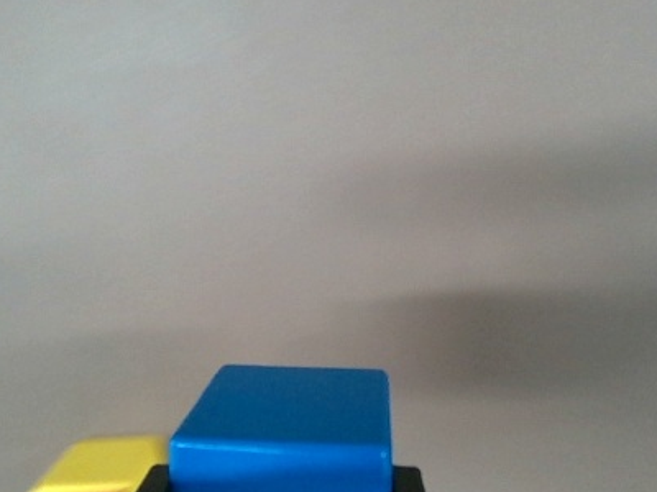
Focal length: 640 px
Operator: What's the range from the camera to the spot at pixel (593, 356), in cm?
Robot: ~31.3 cm.
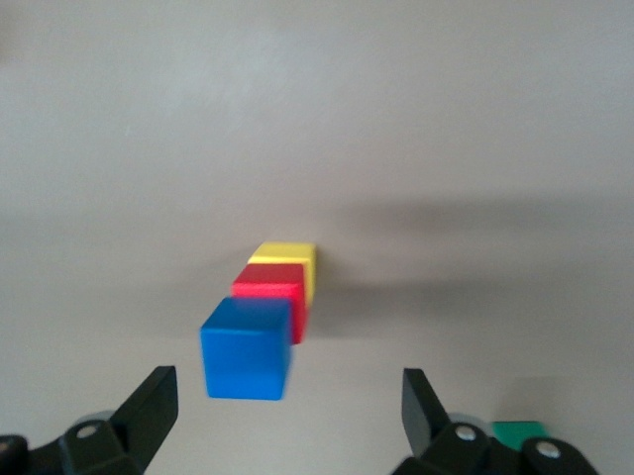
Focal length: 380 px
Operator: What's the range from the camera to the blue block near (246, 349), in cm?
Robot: ~21.6 cm.
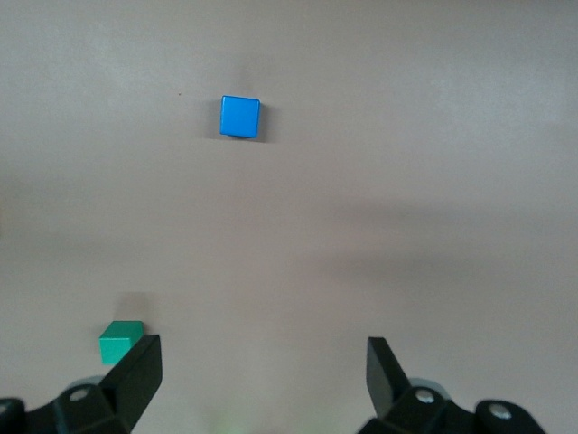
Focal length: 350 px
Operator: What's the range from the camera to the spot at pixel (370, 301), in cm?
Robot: ~59.5 cm.
